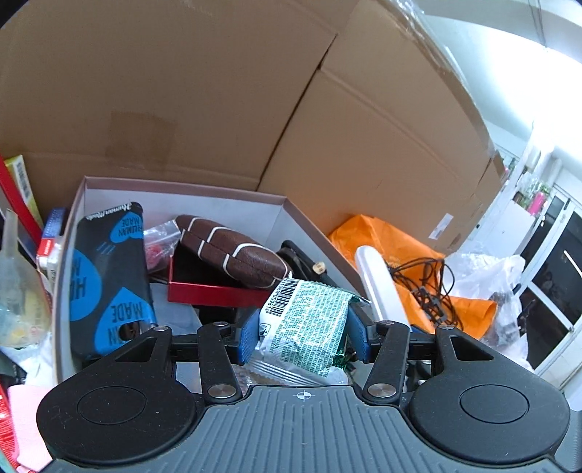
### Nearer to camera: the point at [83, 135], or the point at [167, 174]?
The point at [83, 135]

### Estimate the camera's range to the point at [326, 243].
0.314 metres

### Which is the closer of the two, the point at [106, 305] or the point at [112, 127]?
The point at [106, 305]

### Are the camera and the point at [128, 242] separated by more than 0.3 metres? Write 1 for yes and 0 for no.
0

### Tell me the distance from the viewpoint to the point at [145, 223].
0.272 metres

